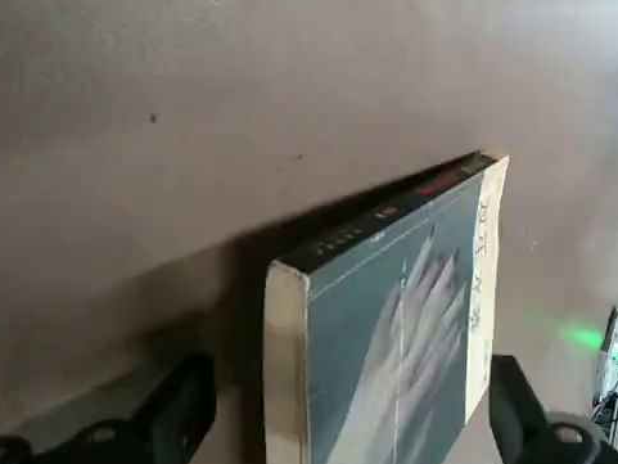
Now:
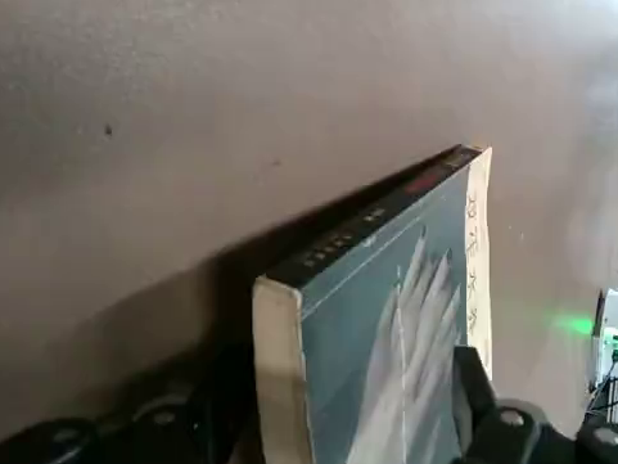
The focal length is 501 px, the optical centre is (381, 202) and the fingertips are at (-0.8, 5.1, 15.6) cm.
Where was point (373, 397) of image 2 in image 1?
[368, 382]
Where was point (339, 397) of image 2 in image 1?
[336, 378]
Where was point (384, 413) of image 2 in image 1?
[378, 398]
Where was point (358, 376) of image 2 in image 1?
[356, 360]
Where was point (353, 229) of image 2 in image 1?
[364, 224]
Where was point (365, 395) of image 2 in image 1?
[361, 378]
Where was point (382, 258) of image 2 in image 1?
[389, 253]
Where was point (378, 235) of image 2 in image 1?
[387, 232]
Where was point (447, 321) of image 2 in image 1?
[449, 319]
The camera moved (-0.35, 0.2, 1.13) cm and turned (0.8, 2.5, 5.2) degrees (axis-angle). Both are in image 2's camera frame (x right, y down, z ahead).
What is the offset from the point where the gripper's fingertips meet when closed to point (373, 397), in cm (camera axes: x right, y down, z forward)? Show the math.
Match in image 1: (368, 382)
Lens distortion: small
With the camera's turn undone = (368, 382) rotated by (-0.8, -2.5, -5.2) degrees = (363, 392)
Parallax in x = 363 - 373 = -10 px
Pixels from centre = 363 - 381 = -18 px
Depth = (focal length * move right - pixels from centre * move ahead) / parallax = (501 * (-0.35) - (-18) * 1.13) / (-10) = (-175.35 - (-20.34)) / (-10) = -155.01 / (-10) = 15.5 cm
Right of the camera = (x - centre x) * depth / focal length = (373 - 381) * 15.5 / 501 = -0.2 cm
Down from the camera = (y - centre y) * depth / focal length = (397 - 202) * 15.5 / 501 = 6.0 cm
From the fingertips = (right, down, depth) - fingertips = (-0.2, 6.0, 15.5) - (-0.8, 5.1, 15.6) = (0.6, 0.9, -0.1) cm
Between the fingers? maybe
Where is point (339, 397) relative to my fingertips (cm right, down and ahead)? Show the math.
Match in image 1: (336, 378)
Lens distortion: small
With the camera's turn undone = (336, 378) rotated by (-0.8, -2.5, -5.2) degrees = (330, 391)
Parallax in x = 330 - 339 = -9 px, too small to triangulate
Depth by eye: about 14.1 cm
Right of the camera = (x - centre x) * depth / focal length = (339 - 381) * 14.1 / 501 = -1.2 cm
Down from the camera = (y - centre y) * depth / focal length = (397 - 202) * 14.1 / 501 = 5.5 cm
From the fingertips = (right, down, depth) - fingertips = (-1.2, 5.5, 14.1) - (-0.8, 5.1, 15.6) = (-0.4, 0.4, -1.5) cm
Between the fingers? yes
